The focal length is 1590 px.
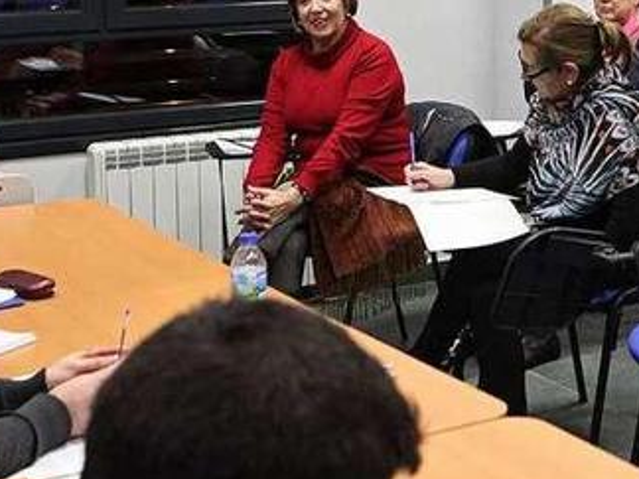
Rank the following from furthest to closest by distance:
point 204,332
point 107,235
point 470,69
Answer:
1. point 470,69
2. point 107,235
3. point 204,332

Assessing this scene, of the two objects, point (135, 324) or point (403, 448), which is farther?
point (135, 324)

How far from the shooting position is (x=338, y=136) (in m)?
5.09

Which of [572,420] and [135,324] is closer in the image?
[135,324]

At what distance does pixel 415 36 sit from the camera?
6.43 metres

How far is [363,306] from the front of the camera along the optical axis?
600 centimetres

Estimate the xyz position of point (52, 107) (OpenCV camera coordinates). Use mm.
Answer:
(-957, -474, 5868)

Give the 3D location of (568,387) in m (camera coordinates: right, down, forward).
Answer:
(0.80, 0.48, 5.08)

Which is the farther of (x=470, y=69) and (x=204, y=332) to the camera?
(x=470, y=69)

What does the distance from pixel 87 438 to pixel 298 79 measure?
4236 millimetres

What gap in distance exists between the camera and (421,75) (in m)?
6.49

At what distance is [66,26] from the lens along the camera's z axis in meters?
5.78

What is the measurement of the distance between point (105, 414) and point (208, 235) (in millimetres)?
4917

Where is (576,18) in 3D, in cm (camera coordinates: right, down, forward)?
(72, -62, 445)

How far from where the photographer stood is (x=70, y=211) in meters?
4.45

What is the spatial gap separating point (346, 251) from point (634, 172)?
3.49 feet

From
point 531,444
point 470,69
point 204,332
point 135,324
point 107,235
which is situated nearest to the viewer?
point 204,332

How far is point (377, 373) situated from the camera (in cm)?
111

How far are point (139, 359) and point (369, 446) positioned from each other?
0.54 feet

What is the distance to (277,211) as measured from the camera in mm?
5093

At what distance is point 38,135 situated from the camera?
18.9 ft

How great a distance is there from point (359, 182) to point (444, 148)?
30cm

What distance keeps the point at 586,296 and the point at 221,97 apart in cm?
219
